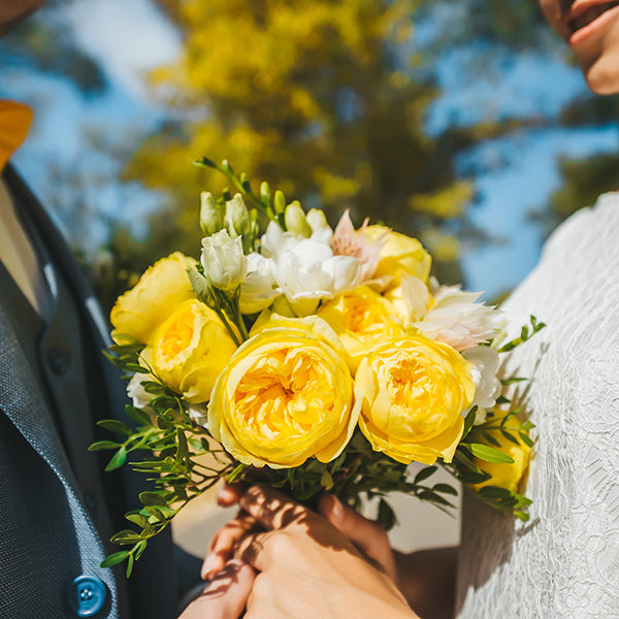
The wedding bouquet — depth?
17.5 inches
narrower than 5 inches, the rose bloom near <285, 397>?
yes
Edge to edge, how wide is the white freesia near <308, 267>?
2.3 inches
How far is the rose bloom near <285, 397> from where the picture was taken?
17.8 inches
